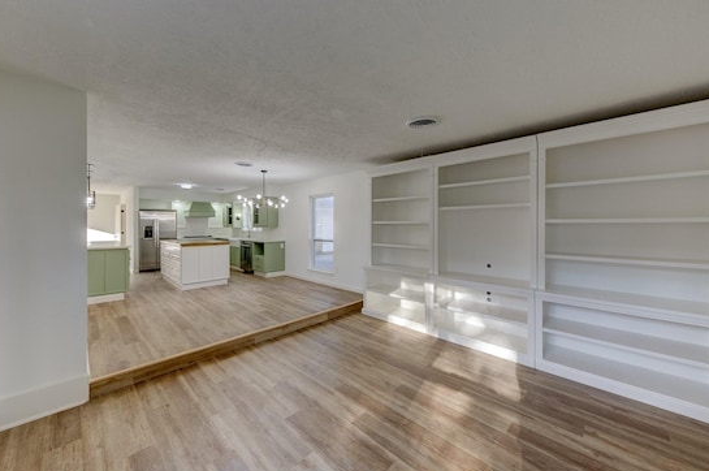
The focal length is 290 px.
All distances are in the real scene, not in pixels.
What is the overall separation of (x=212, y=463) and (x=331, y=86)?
8.32ft

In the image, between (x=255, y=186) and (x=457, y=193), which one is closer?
(x=457, y=193)

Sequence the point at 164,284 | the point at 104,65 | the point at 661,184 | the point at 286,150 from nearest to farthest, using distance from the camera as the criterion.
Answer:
the point at 104,65 → the point at 661,184 → the point at 286,150 → the point at 164,284

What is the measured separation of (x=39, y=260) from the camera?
1911 mm

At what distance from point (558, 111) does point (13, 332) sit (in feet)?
14.9

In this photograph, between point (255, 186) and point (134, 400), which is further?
point (255, 186)

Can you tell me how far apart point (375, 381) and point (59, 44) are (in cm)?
319

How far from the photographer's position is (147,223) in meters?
7.36

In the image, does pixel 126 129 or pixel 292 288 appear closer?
pixel 126 129

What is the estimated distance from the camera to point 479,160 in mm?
3594

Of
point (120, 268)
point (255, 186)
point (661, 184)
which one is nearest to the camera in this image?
point (661, 184)

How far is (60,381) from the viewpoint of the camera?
199 cm

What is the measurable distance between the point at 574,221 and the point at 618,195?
533 mm

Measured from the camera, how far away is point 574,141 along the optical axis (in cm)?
277

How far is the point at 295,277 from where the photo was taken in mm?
6902

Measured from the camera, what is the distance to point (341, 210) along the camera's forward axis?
228 inches

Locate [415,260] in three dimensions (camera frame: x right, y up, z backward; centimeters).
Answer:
(92, -39, -447)

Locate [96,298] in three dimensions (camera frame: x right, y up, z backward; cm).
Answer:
(-427, -104, -447)

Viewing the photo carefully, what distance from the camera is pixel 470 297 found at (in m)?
3.83

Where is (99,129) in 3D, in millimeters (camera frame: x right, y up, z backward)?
(-2649, 1098, -2801)

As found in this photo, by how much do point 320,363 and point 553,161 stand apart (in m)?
3.22

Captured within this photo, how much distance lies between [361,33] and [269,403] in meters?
2.56

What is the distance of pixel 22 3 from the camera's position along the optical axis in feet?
3.93
